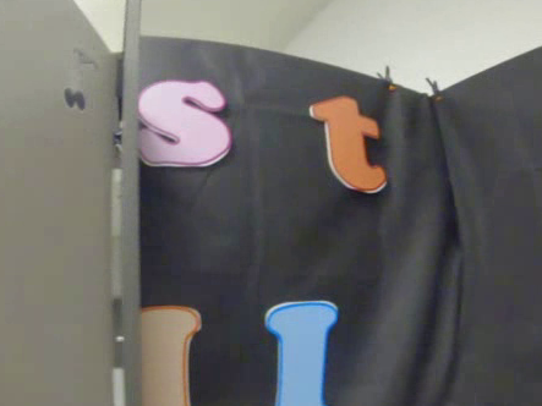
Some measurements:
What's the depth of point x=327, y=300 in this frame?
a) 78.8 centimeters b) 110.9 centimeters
a
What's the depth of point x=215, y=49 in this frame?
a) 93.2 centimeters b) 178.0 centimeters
a
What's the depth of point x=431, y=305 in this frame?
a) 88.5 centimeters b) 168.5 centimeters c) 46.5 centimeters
a
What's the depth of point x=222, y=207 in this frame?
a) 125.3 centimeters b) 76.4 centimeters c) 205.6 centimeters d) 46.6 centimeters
b
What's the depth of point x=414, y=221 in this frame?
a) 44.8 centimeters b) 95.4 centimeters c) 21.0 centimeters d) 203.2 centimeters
b
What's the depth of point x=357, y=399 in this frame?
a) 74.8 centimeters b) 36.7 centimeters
a
